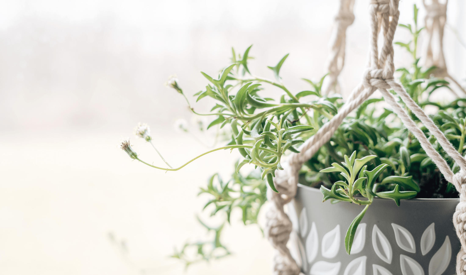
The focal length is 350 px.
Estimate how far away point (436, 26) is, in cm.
28.1
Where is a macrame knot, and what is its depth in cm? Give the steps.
Location: (376, 78)
Edge pixels: (363, 78), (392, 78)
Span in the image = 392 − 363 = 29 px
True span ≈ 1.4 cm
Distance from the camera = focal length × true span / span in the image = 350 × 1.4 / 29 = 16.9 cm
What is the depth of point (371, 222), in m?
0.170
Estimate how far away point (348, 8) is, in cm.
24.1
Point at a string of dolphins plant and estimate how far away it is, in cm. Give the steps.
Location: (352, 138)
Edge pixels: (131, 156), (464, 133)
Span in the image = √((464 − 131)² + (156 − 133)²) = 334 px
True span ≈ 19.1 cm
Distance from the camera = focal length × true span / span in the image = 350 × 19.1 / 334 = 20.0 cm
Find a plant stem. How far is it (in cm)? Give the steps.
Location: (198, 156)
Edge pixels: (141, 162), (275, 152)
Span in the image = √((275 − 141)² + (162 − 152)²) = 134 px
True span ≈ 6.1 cm
Distance from the camera = focal length × true span / span in the image = 350 × 6.1 / 134 = 15.9 cm
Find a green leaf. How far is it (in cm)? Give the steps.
Location: (353, 230)
Edge pixels: (346, 252), (367, 204)
Span in the image = √((367 − 346)² + (252 − 204)²) = 52 px
True span ≈ 2.4 cm
Distance from the camera = focal length × true span / span in the image = 350 × 2.4 / 52 = 16.2 cm
